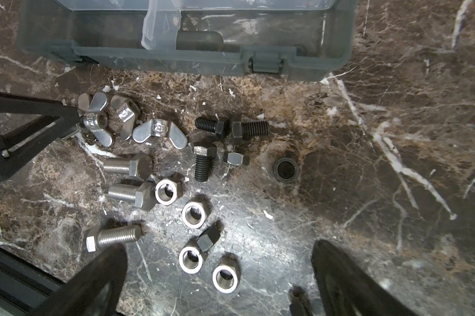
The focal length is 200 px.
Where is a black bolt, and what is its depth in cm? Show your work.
Location: (204, 149)
Edge pixels: (205, 142), (205, 181)
Span in the image = 181 − 142 = 39 px
Actual span ≈ 3.5 cm
Distance from the camera = focal length × actual span ÷ span in the image = 200 × 3.5 ÷ 39 = 17.9 cm
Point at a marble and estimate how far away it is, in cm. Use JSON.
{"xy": [387, 133], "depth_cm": 16.4}
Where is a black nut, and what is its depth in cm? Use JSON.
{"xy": [210, 237], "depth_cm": 17.3}
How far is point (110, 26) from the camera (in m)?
0.226
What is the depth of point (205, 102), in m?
0.200
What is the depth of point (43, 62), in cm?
24.8
